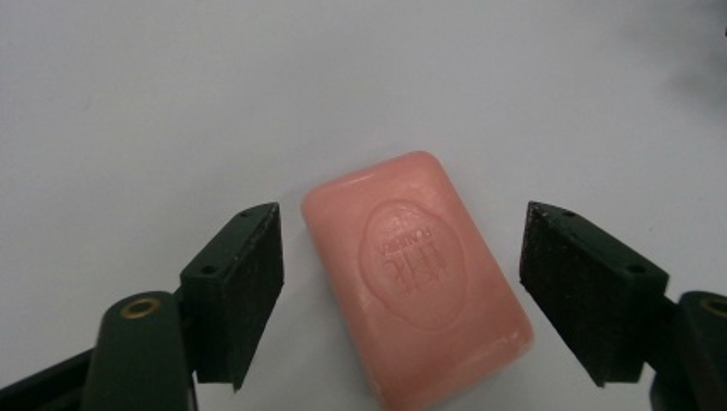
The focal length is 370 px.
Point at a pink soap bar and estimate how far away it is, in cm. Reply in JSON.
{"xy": [438, 321], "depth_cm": 11.3}
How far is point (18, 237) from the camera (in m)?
0.148
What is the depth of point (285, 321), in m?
0.138
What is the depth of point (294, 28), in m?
0.191
